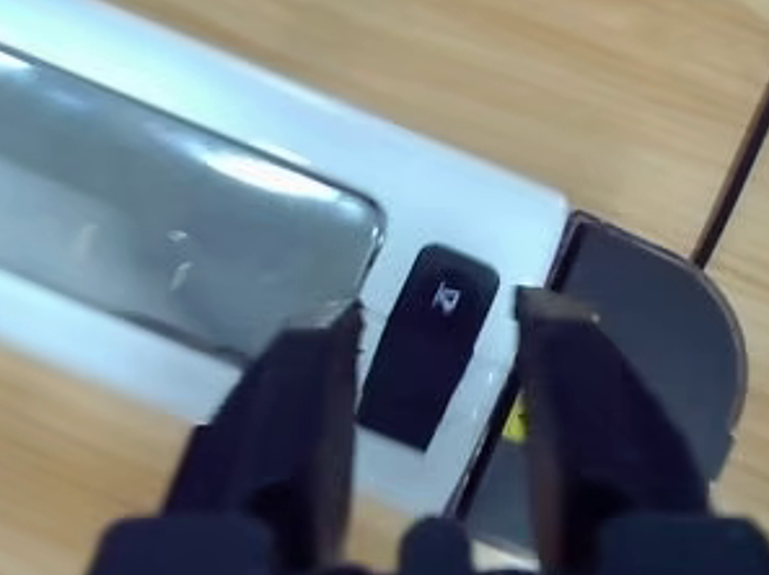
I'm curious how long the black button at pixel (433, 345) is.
4.6 centimetres

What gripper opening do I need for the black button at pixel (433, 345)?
2.1 centimetres

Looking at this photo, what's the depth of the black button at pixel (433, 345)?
17.9 centimetres

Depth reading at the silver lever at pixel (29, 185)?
18.1 centimetres

